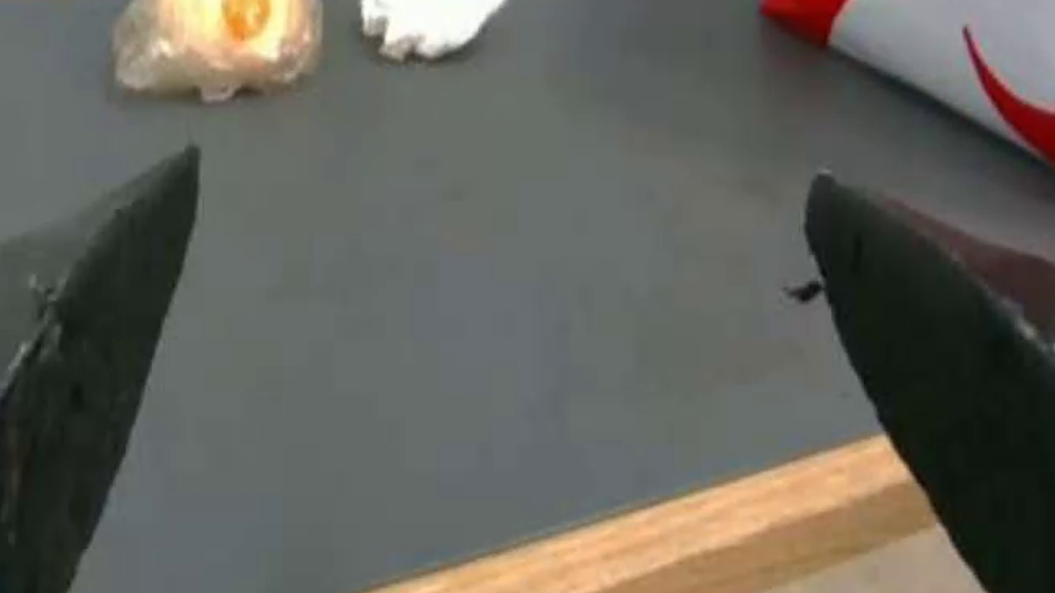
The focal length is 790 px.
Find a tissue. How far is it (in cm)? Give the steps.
Location: (425, 13)
Endpoints: (361, 13), (494, 13)
Size in pixels = 494 − 361 = 133 px
Physical size ≈ 7.5 cm
Depth = focal length × physical size / size in pixels = 790 × 7.5 / 133 = 44.5 cm
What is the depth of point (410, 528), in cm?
21.3
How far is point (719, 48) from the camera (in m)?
0.494
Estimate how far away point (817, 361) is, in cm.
26.9
